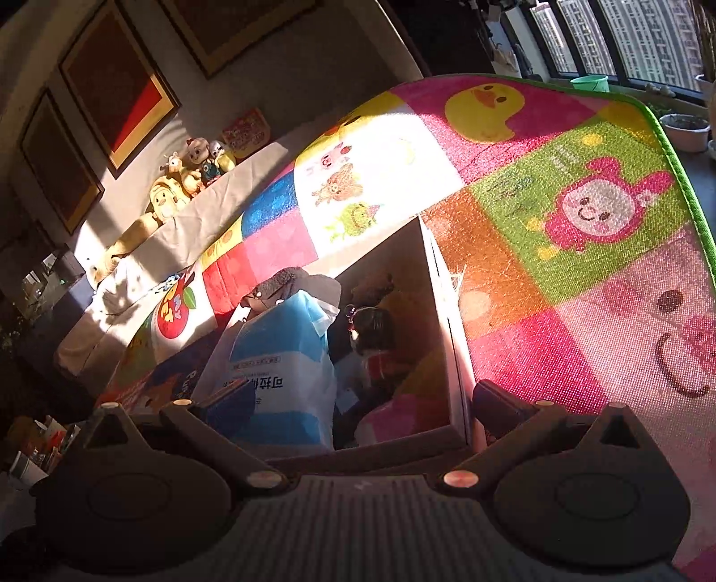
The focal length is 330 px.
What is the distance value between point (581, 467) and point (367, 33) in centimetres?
138.8

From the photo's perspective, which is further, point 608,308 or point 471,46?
point 471,46

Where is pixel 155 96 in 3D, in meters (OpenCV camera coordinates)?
(-1.154, -1.142, 1.325)

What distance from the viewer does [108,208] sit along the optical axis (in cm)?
176.4

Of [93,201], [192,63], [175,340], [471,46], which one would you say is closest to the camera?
[175,340]

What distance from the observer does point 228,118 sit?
4.663 feet

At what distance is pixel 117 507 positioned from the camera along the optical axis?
3.8 centimetres

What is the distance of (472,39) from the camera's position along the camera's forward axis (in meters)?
0.895

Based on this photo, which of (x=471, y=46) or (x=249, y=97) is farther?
(x=249, y=97)

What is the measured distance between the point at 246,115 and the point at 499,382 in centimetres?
168.6

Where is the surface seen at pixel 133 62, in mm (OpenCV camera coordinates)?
(-1311, -1368, 1175)

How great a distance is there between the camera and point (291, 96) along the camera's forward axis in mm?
1341

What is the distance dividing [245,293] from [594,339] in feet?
1.393

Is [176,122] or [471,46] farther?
[176,122]

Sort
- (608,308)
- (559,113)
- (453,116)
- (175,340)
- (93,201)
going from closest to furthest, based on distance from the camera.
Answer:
(608,308), (559,113), (453,116), (175,340), (93,201)

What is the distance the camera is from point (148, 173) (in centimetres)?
161.1

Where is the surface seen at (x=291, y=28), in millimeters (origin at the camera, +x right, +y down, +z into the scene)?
(-335, -1274, 1141)

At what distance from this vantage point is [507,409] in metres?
0.096

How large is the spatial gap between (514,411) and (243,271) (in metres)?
0.430

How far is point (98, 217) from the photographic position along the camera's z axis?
1.809 metres

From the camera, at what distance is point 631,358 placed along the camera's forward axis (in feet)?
0.479

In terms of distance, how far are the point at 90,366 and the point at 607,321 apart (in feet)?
7.312

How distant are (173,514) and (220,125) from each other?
72.38 inches
